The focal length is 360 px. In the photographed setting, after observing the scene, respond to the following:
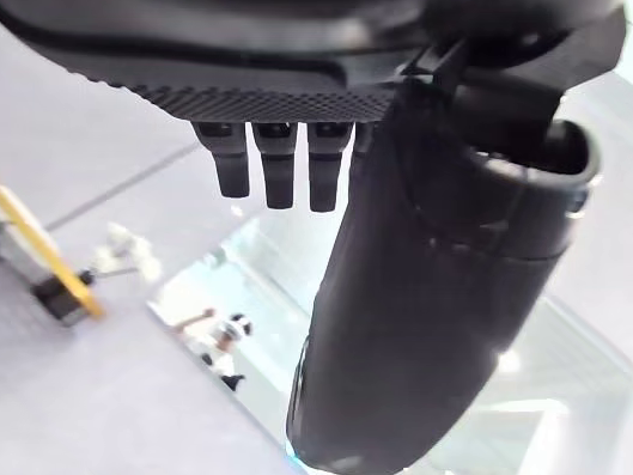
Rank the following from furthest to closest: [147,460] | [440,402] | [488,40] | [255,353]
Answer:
1. [255,353]
2. [147,460]
3. [440,402]
4. [488,40]

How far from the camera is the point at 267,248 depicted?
0.70m

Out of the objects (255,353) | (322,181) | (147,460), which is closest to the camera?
(322,181)

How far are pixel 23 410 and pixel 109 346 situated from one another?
0.403ft

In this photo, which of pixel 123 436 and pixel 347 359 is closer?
pixel 347 359

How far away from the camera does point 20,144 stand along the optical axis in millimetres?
693

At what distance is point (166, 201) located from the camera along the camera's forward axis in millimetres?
701

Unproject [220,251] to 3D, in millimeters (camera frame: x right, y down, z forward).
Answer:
(-175, 28, 677)

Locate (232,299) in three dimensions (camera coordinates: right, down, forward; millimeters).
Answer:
(-145, 110, 640)

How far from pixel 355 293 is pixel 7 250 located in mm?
589

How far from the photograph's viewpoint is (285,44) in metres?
0.05

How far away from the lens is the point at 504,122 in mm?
54

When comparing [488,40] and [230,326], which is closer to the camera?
[488,40]

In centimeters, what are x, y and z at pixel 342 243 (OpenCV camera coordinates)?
(0.5, 0.1, 6.6)

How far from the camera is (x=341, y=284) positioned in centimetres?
6.6

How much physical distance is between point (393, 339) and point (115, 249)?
0.55 m

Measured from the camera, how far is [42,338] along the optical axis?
55.3 centimetres

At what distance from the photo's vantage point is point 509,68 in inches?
2.04

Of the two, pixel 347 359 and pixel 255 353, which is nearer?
pixel 347 359

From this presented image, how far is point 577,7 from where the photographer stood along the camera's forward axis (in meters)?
0.04

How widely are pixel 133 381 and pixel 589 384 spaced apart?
34.87 inches

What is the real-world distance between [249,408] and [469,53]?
1.971ft

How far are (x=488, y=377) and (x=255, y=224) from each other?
2.197 feet
